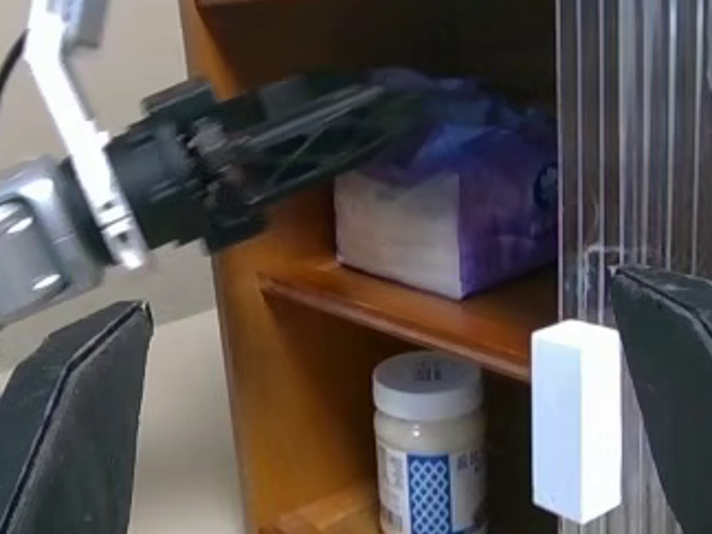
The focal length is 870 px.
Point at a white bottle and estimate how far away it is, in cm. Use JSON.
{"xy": [429, 420], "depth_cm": 39.9}
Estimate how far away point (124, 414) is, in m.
0.100
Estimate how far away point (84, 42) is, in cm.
30.7
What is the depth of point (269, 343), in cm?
44.1
